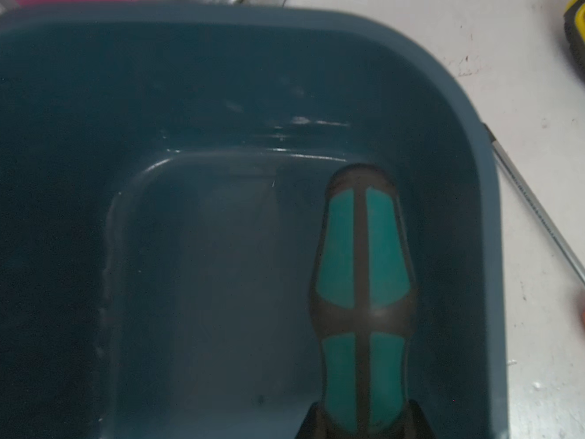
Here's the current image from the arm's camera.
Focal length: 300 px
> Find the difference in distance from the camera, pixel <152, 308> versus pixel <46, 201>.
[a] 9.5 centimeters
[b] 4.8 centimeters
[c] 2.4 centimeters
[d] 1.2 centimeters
[c]
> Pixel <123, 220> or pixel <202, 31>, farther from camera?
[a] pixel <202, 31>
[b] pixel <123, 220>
[b]
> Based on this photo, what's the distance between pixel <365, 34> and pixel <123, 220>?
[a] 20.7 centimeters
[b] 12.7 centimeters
[b]
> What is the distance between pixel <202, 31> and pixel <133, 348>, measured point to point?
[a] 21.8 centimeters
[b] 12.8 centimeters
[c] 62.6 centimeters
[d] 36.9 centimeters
[b]
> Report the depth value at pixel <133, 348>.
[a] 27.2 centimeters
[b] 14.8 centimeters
[b]
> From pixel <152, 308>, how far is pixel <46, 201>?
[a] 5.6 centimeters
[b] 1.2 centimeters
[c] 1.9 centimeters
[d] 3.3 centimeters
[a]
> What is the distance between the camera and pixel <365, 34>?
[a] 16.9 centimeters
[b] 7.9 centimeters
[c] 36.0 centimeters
[b]
